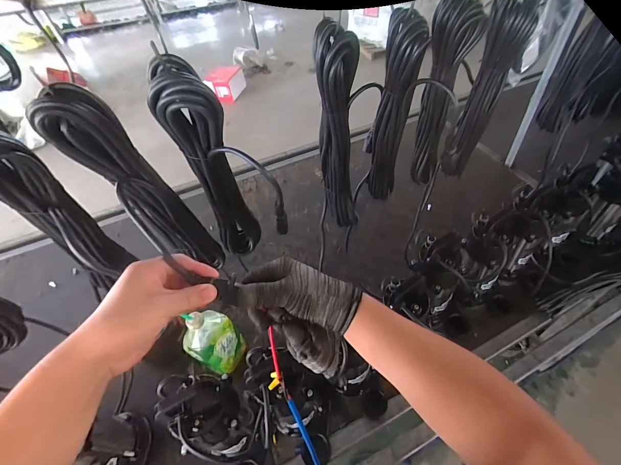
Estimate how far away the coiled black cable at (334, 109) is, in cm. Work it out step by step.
Opposite edges: (336, 21), (336, 222)
Actual size ≈ 32.7 cm
Size in pixels = 222 - 21 = 201 px
Focal length ≈ 310 px
Depth = focal length · actual size / size in pixels = 310 · 32.7 / 201 = 50.4 cm
